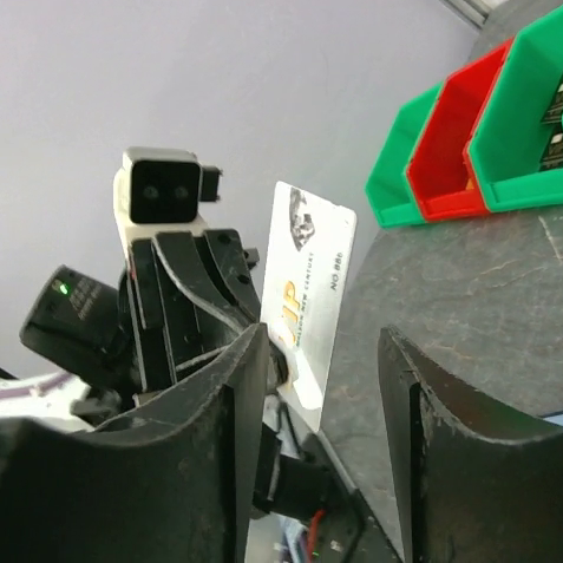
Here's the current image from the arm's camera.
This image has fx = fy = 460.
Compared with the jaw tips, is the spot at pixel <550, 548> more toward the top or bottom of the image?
bottom
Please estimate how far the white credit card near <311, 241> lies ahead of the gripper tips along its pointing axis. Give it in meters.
0.036 m
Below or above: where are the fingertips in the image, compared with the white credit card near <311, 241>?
below
